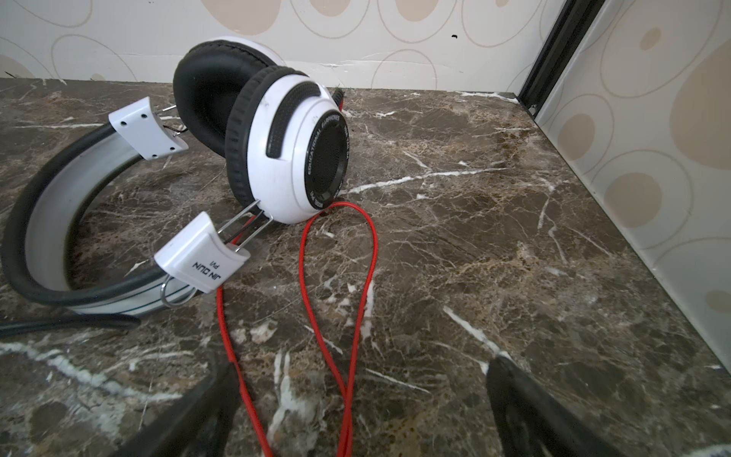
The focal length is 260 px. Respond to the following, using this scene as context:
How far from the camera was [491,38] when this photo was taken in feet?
1.184

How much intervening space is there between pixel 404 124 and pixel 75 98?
397mm

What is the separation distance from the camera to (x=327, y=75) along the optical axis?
0.385 metres

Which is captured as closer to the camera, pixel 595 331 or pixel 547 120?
pixel 595 331

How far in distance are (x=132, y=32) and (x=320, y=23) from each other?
0.810 feet

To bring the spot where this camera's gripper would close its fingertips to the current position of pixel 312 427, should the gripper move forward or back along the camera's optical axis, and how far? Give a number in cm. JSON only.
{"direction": "forward", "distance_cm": 4.4}

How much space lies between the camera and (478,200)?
0.244m

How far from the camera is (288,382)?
0.150m

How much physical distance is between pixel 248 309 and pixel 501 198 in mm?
238

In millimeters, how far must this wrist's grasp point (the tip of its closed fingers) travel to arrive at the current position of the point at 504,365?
49

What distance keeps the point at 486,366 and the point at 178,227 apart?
0.813 feet

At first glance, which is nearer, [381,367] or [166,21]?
[381,367]

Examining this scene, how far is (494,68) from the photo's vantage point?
15.35 inches

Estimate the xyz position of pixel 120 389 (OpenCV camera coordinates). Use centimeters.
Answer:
(-13.8, 8.7, 14.4)

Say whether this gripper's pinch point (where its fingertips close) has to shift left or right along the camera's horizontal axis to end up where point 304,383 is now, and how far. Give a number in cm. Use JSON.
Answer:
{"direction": "left", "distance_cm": 3.5}

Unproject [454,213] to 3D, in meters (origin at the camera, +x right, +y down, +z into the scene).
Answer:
(0.081, -0.010, 0.234)

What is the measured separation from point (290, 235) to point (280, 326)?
6.9 cm

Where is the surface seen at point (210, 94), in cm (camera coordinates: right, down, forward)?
(-12.2, -9.6, 20.1)

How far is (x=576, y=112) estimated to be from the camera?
1.159ft

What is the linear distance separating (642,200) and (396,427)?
13.32 inches

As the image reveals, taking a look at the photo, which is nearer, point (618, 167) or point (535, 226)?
point (535, 226)

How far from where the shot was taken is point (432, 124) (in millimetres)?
316

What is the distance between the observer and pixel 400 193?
245mm

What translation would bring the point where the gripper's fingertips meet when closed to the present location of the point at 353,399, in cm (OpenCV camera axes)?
(-0.6, 4.3, 5.2)

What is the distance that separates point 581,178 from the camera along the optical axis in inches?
13.54

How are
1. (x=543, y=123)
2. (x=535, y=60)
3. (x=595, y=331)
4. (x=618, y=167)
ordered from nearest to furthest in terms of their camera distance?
(x=595, y=331) → (x=618, y=167) → (x=535, y=60) → (x=543, y=123)

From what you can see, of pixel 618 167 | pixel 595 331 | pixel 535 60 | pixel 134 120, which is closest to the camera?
pixel 595 331
